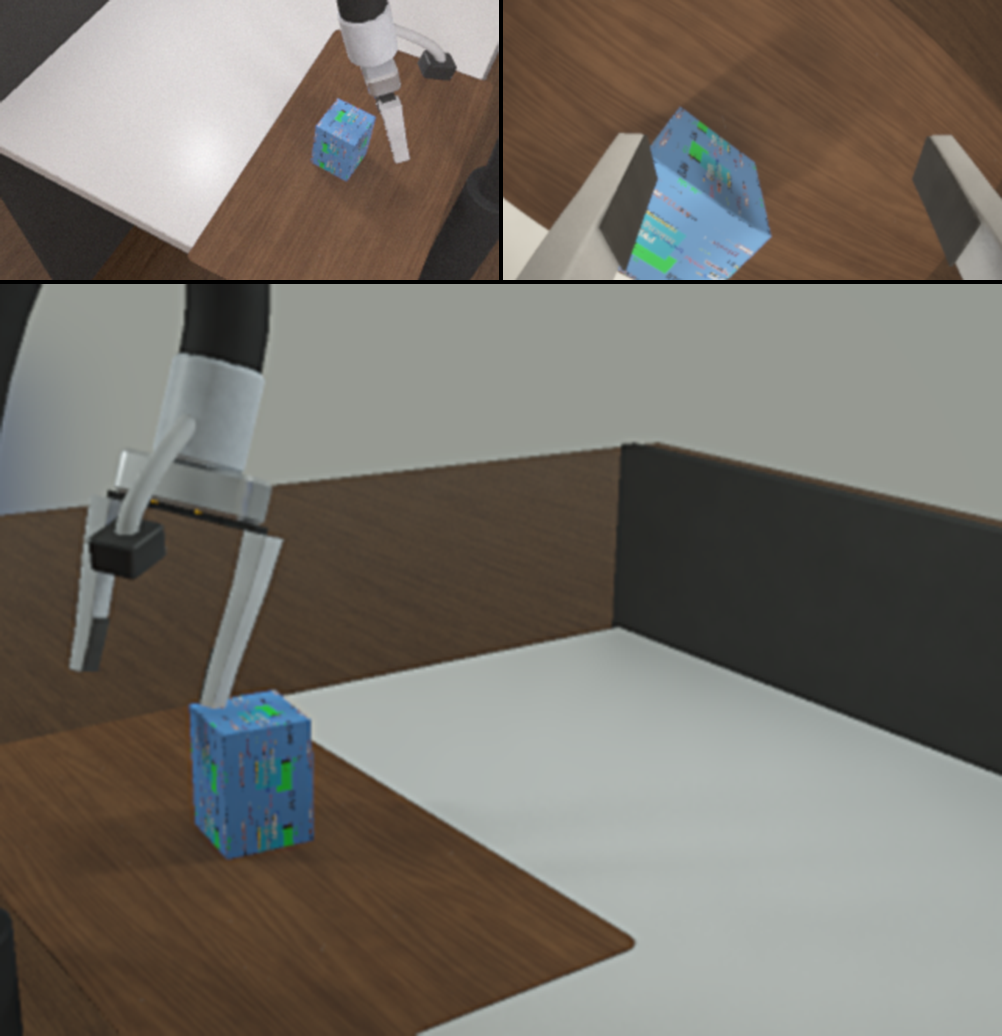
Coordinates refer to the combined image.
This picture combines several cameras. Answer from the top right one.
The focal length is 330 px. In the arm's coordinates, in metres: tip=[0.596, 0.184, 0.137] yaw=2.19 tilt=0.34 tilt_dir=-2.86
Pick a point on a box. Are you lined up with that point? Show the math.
Box: at (697, 214)
Going straight down, the gripper lands at: (756, 94)
Gap right in the picture ≈ -0.035 m
Gap up in the picture ≈ -0.037 m
Picture right, in the arm's axes = (cos(yaw), sin(yaw)) = (cos(2.19), sin(2.19)) = (-0.580, 0.814)
Picture up, in the arm's axes = (-sin(yaw), cos(yaw)) = (-0.814, -0.580)
Move = gap right · picture right + gap up · picture up = -0.035 · (-0.580, 0.814) + (-0.037) · (-0.814, -0.580) = (0.050, -0.007) m
Target = tip + move = (0.596, 0.184) + (0.050, -0.007) = (0.646, 0.177) m
Length of the move = √(0.050² + (-0.007)²) = 0.050 m
Lined up (within 0.02 m)? 0.050 ≥ 0.02, so no
